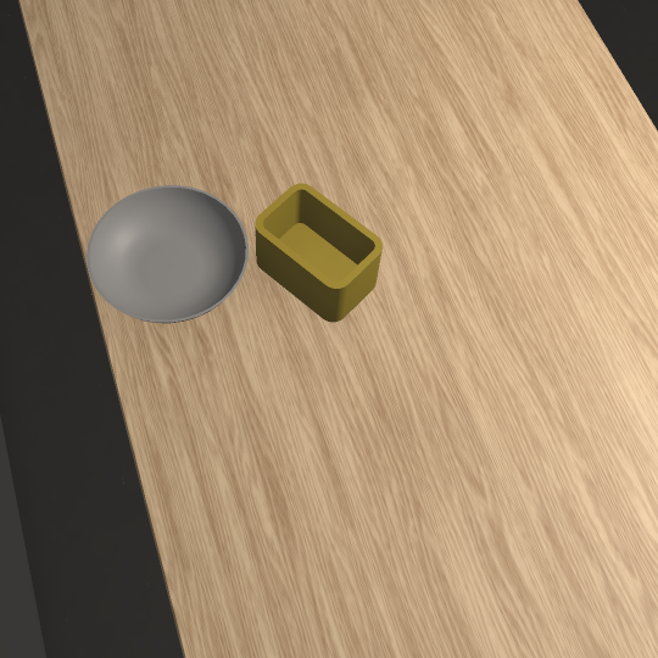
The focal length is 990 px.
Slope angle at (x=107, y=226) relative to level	58 deg
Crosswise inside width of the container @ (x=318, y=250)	6.5 cm
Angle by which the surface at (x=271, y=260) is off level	90 deg
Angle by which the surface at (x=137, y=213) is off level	46 deg
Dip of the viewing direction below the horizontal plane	62 deg
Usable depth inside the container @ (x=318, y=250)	6.4 cm
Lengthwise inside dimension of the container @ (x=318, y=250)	10.9 cm
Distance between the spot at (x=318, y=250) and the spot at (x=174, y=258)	16.0 cm
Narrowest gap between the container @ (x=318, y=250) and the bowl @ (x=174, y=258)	0.8 cm
